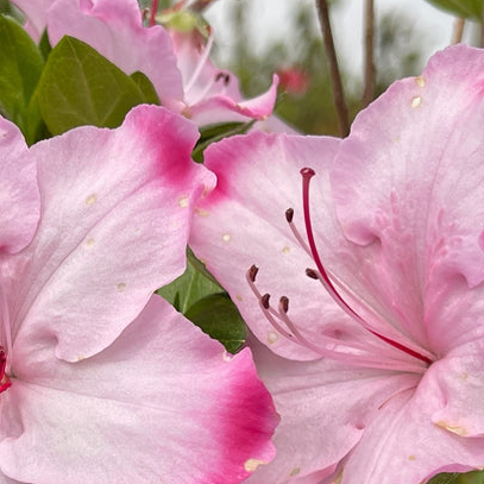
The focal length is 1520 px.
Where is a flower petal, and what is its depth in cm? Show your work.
Location: (428, 188)
Endpoints: (395, 324), (464, 48)
Apparent size = sqrt((464 - 395)**2 + (324 - 48)**2) = 284 px
Physical size ~ 3.5 cm
Distance = focal length * physical size / apparent size = 1520 * 3.5 / 284 = 18.7 cm
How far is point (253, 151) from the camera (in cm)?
19.7
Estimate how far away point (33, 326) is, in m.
0.20
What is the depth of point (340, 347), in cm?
19.7
